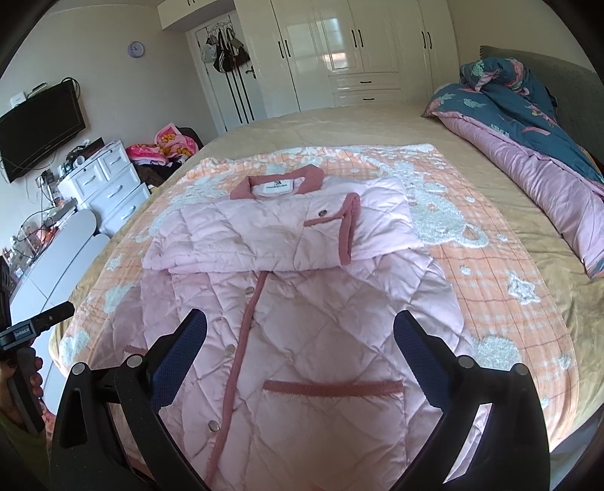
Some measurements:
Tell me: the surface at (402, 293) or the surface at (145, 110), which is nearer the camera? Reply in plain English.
That's the surface at (402, 293).
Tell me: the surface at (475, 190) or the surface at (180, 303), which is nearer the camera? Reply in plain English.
That's the surface at (180, 303).
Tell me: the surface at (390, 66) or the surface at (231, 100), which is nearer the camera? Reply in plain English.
That's the surface at (390, 66).
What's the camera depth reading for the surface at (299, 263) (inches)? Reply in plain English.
Approximately 12 inches.
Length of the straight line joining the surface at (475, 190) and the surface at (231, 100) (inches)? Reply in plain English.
Just about 131 inches.
